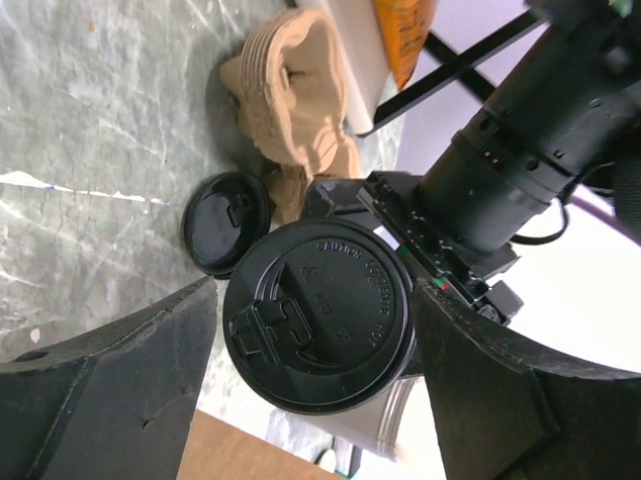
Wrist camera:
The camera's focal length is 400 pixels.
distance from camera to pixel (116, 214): 25.5 cm
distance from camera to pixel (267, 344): 17.6 cm
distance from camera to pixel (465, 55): 49.8 cm
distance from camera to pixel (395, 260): 17.8 cm
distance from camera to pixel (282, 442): 54.1 cm
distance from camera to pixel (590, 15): 15.1 cm
